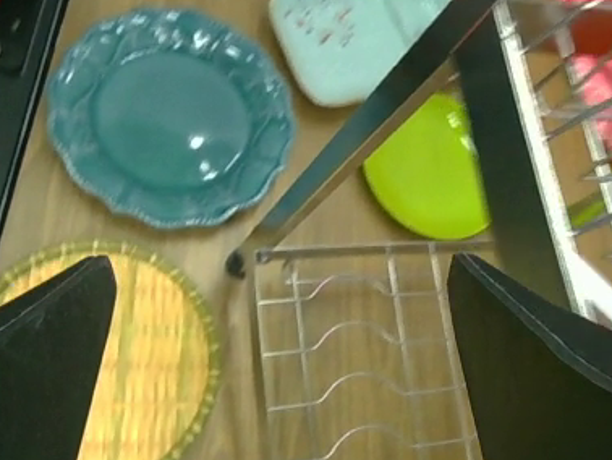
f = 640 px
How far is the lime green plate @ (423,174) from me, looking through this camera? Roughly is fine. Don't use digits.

Sixty-one centimetres

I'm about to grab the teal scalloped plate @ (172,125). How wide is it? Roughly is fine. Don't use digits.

Twenty centimetres

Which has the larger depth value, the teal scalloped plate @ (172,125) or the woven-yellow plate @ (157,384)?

The teal scalloped plate

